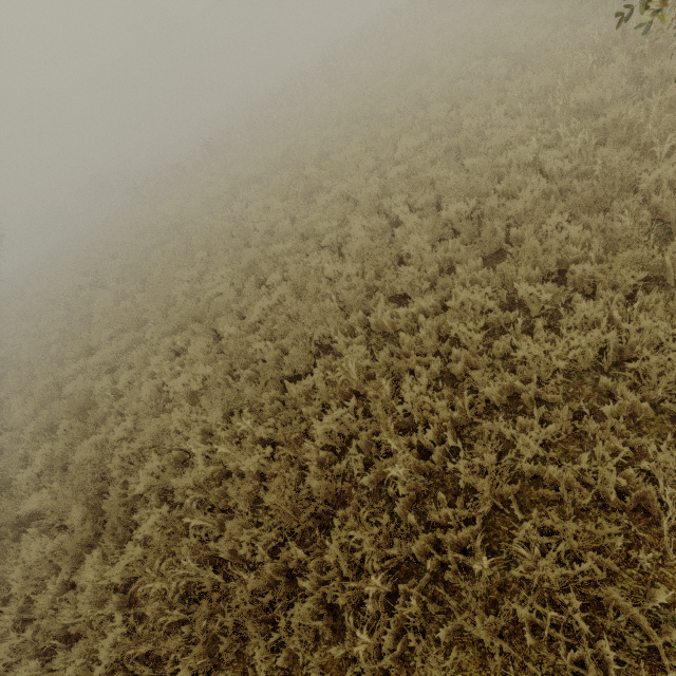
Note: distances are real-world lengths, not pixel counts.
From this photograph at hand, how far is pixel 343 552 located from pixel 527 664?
1708 millimetres

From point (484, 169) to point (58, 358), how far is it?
46.7ft

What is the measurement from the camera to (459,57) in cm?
1381

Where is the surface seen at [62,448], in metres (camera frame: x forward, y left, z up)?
(7.44, 6.06, -2.43)

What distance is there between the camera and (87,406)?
8.49 metres

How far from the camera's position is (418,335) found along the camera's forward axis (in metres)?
5.16

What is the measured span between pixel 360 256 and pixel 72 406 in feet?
25.6

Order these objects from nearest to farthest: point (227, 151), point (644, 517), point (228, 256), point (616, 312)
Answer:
1. point (644, 517)
2. point (616, 312)
3. point (228, 256)
4. point (227, 151)

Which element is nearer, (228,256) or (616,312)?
(616,312)

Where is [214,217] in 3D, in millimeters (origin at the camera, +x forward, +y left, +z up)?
(14578, 5307, 5216)

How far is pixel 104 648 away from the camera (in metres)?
3.88

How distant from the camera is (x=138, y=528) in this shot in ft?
17.1

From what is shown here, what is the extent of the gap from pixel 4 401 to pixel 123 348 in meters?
7.05

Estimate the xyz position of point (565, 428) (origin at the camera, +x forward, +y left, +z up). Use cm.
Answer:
(371, -250, -99)

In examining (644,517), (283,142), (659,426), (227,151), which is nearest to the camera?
(644,517)

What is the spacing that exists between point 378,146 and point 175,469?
10523 millimetres

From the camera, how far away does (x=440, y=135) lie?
32.7 ft

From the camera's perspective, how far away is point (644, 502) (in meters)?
2.97

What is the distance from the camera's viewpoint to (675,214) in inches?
175

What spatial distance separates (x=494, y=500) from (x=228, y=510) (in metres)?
3.74

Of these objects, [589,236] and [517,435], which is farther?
[589,236]

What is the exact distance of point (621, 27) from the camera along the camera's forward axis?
310 inches

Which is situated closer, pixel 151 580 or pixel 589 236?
pixel 151 580
